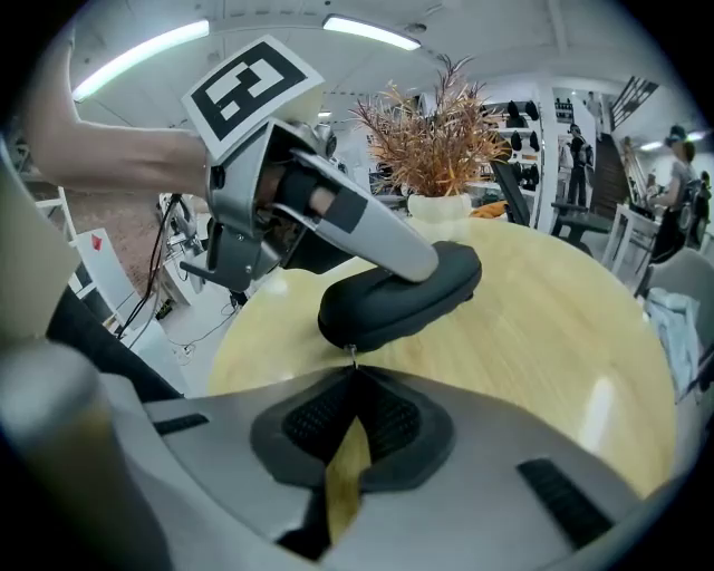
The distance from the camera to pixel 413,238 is 8.9 cm.
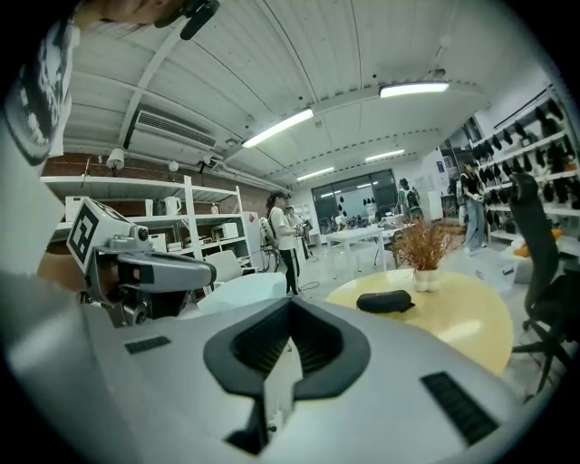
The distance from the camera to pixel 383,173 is 406.1 cm.
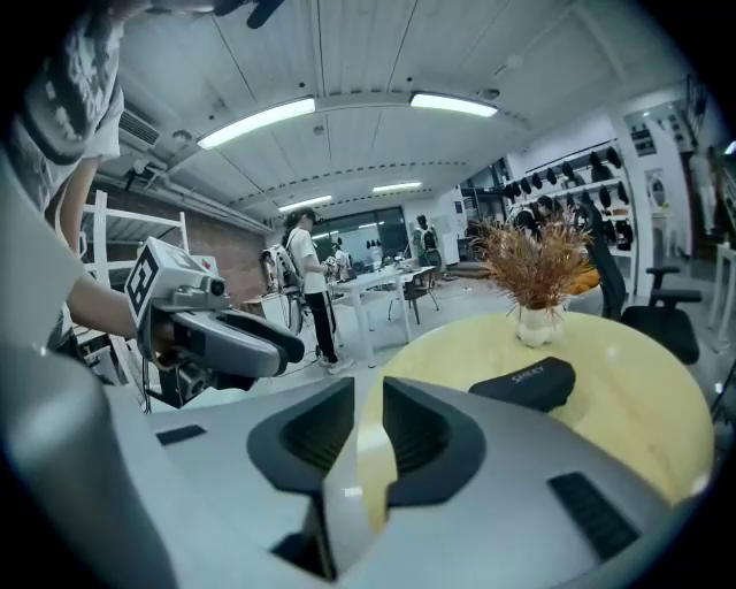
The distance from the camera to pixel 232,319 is 15.9 cm.
